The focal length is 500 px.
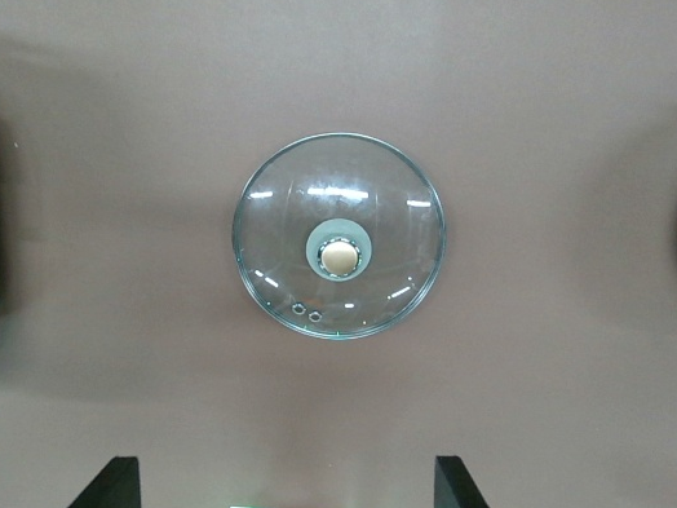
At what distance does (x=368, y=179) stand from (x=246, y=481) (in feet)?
1.43

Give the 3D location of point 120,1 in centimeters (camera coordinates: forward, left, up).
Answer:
(49.7, 21.6, 24.9)

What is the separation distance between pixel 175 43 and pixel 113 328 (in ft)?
1.10

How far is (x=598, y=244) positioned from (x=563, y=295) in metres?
0.07

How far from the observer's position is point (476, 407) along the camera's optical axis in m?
0.64

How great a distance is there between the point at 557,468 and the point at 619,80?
19.11 inches

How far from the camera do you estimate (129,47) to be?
0.51 meters

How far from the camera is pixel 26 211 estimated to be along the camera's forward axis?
0.55 m

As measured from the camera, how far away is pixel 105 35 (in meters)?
0.51

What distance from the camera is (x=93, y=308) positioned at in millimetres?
588

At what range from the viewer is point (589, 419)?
2.115 feet

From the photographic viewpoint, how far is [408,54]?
0.52 metres

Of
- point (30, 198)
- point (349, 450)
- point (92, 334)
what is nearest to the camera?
point (30, 198)

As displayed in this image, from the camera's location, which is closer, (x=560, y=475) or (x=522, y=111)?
(x=522, y=111)

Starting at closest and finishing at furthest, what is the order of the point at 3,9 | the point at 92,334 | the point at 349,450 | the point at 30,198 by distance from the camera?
the point at 3,9, the point at 30,198, the point at 92,334, the point at 349,450

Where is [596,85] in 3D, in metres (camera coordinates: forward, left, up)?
(0.530, -0.264, 0.172)

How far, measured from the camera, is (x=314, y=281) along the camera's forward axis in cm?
58.4

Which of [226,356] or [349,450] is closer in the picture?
[226,356]

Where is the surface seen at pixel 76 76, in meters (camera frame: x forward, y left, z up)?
(0.515, 0.271, 0.183)

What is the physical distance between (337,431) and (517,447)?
23.9 cm

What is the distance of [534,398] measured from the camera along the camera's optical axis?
634 mm

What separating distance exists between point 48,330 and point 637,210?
2.309 feet
